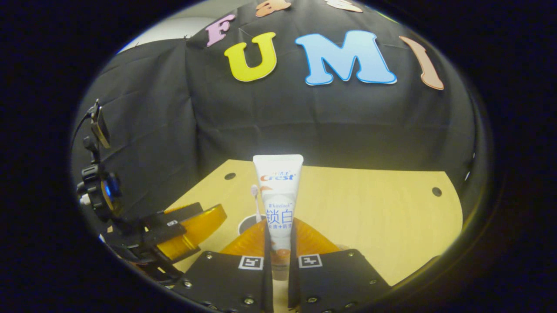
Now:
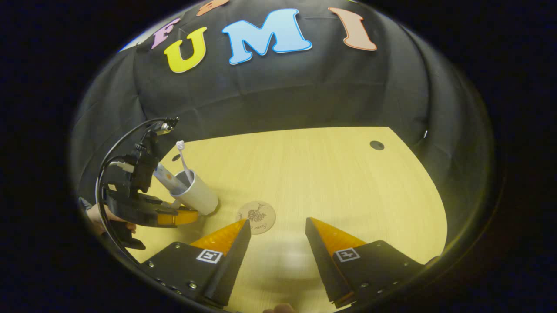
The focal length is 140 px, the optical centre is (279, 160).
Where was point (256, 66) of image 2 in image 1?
[336, 92]
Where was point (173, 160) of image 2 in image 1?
[226, 178]
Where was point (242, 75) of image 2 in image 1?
[319, 100]
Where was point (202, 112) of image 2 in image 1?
[265, 132]
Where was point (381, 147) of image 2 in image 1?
[439, 193]
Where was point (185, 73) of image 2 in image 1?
[250, 83]
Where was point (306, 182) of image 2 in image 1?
[385, 233]
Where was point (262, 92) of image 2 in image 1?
[340, 123]
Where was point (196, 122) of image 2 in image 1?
[256, 141]
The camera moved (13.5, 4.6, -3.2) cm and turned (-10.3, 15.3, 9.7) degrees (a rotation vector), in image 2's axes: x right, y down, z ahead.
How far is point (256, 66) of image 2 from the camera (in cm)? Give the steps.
In image 1: (336, 92)
Lens distortion: too large to triangulate
Depth ≈ 43.6 cm
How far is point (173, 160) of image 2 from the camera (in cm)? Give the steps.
In image 1: (226, 178)
Lens distortion: too large to triangulate
Depth ≈ 50.9 cm
